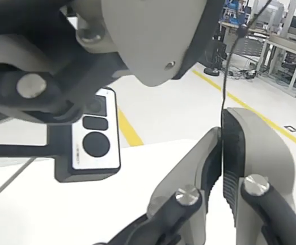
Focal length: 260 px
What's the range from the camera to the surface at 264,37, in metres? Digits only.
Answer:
3.880
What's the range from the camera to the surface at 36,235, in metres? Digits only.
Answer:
0.439
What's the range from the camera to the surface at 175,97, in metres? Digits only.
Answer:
2.790
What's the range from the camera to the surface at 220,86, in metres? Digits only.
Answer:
3.308
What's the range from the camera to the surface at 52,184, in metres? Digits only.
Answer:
0.538
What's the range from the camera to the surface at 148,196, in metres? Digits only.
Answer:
0.524
